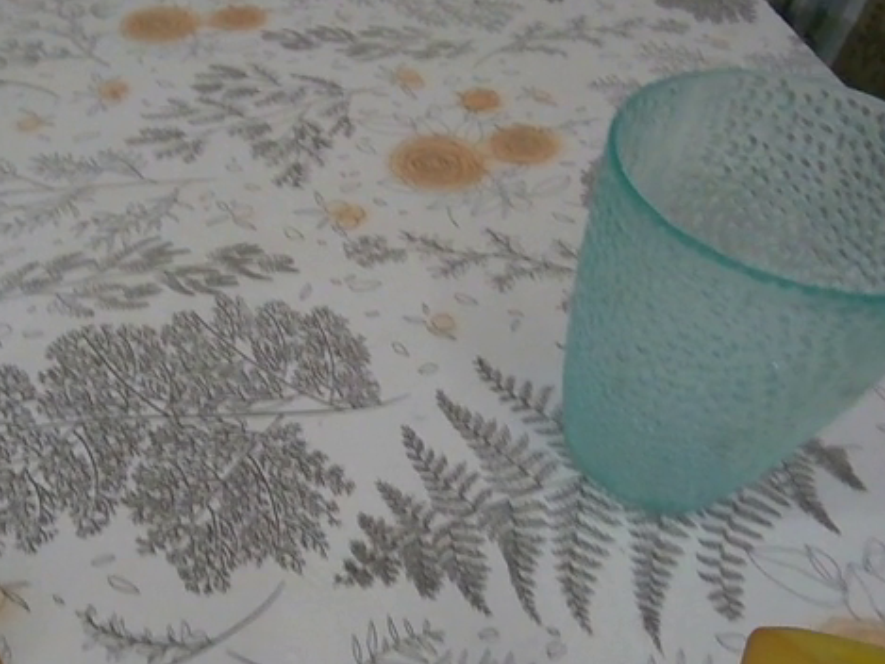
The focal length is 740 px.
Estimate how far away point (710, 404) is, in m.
0.16
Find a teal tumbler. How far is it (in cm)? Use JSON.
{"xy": [736, 287], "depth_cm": 13.3}
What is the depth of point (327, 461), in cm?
21.7
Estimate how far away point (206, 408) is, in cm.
22.8
